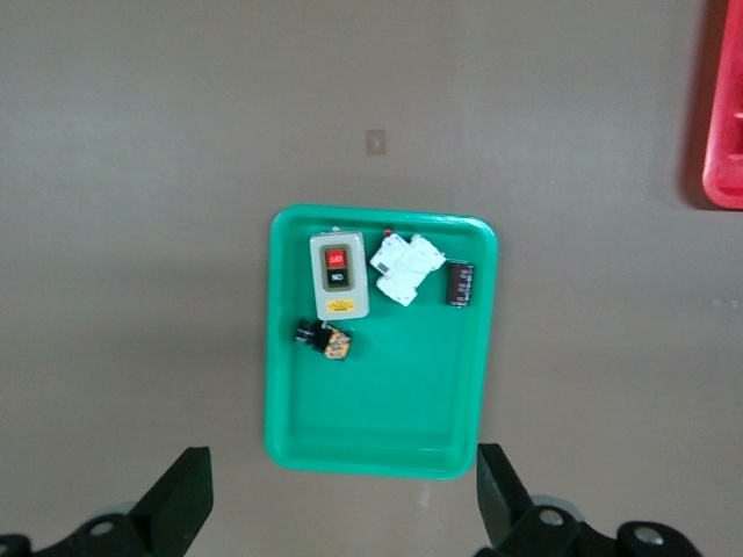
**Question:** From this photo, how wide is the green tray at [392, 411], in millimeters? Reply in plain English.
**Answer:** In reality, the green tray at [392, 411] is 265 mm wide.

